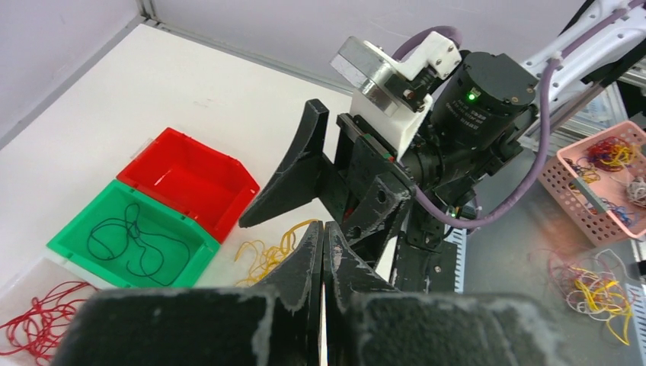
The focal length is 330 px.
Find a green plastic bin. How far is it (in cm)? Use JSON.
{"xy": [129, 239], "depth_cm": 51.3}
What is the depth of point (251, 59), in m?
0.807
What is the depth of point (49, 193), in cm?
53.5
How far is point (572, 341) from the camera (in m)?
0.570
